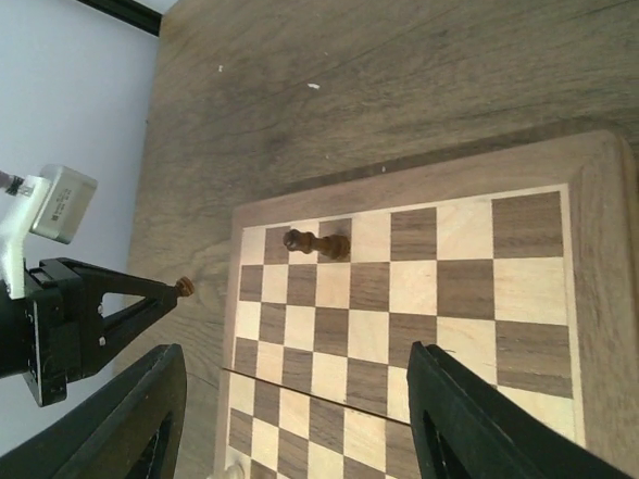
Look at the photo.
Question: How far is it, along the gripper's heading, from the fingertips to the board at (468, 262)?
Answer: 4.6 in

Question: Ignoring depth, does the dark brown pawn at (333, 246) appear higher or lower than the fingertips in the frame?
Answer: higher

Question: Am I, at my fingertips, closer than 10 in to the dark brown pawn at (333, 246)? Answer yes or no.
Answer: yes

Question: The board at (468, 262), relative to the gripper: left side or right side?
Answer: right

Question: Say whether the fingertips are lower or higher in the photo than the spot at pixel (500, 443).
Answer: higher

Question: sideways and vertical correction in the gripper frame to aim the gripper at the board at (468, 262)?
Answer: right by 3.5 in, down by 1.6 in

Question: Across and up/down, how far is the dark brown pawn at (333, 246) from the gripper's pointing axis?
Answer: right by 1.0 in, down by 2.4 in

